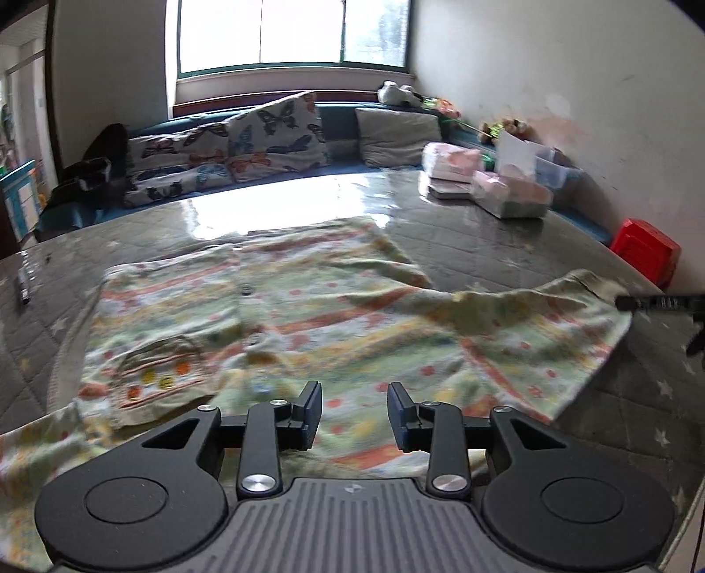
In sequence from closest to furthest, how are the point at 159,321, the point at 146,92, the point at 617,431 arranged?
1. the point at 617,431
2. the point at 159,321
3. the point at 146,92

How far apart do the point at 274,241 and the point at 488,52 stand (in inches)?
95.01

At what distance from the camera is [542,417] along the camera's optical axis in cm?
19.7

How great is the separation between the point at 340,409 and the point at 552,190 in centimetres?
176.9

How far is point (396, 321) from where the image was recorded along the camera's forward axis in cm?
26.5

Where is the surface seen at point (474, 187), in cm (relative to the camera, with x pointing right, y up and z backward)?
(20.5, 21.4, -51.3)

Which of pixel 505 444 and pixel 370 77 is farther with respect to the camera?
pixel 370 77

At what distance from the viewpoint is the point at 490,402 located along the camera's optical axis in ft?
0.66

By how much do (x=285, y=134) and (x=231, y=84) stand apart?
97.4 cm

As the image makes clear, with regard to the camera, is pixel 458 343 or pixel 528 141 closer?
pixel 458 343

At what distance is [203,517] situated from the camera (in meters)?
0.05

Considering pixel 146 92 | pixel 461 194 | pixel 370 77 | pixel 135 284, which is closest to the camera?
pixel 135 284

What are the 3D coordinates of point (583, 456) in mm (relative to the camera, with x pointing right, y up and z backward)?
(56, -36, -61)

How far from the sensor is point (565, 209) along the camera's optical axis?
4.974 feet

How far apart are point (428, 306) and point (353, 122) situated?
1990 millimetres

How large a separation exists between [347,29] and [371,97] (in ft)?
2.62

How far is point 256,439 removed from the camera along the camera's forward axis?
80 mm

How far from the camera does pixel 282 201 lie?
47.3cm

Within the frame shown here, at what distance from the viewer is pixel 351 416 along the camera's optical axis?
0.19 meters

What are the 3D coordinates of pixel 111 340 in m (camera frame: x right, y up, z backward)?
(-0.217, -0.026, -0.233)

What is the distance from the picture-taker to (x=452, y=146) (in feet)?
2.01

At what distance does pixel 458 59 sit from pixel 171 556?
2.89m

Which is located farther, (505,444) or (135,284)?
(135,284)
